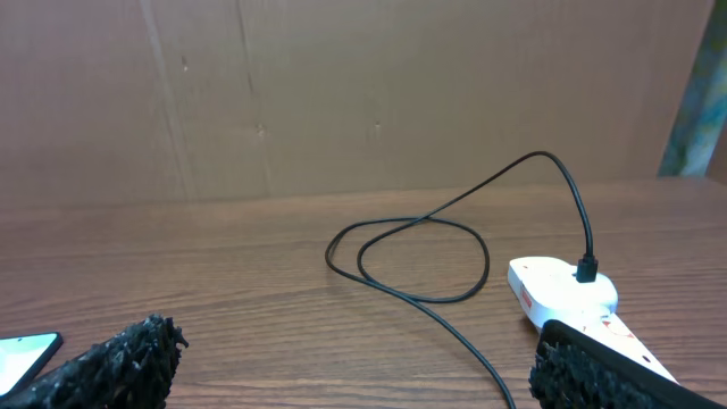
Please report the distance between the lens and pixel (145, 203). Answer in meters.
0.659m.
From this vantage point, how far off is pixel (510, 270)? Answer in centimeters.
38.9cm.
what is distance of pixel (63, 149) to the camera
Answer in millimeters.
621mm.
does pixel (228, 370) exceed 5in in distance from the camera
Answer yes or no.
Yes.
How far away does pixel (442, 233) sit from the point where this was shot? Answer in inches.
19.6in.
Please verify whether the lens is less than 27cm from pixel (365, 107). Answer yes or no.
No.
